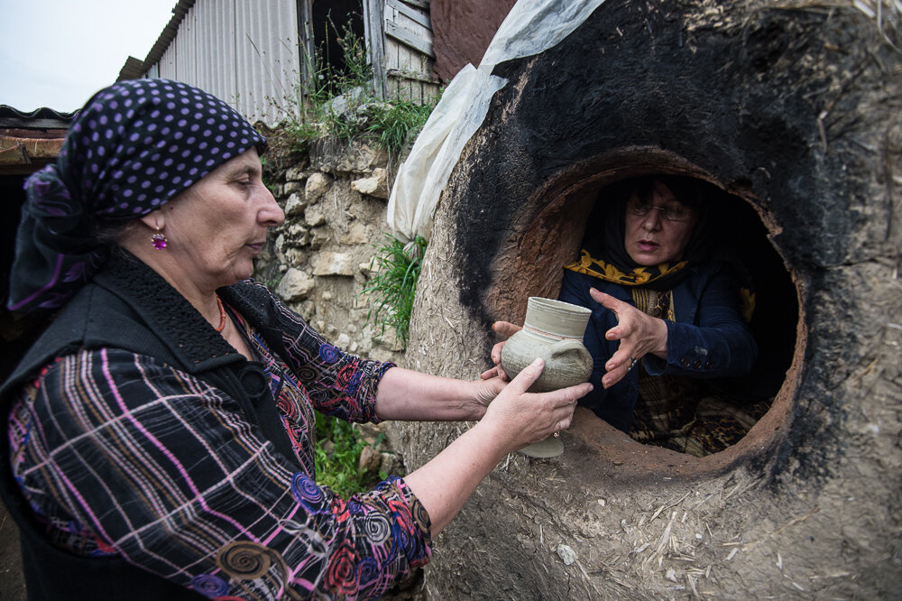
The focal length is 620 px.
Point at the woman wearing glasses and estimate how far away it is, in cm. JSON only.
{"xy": [657, 310], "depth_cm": 132.9}
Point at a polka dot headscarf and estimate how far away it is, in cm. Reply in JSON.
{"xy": [116, 179], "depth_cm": 83.1}
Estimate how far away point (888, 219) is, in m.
0.786
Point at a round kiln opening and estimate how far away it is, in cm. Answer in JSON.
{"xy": [728, 235], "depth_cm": 145.7}
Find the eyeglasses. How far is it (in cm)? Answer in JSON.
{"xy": [663, 210], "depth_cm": 128.2}
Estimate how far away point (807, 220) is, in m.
0.849
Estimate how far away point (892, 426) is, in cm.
79.5
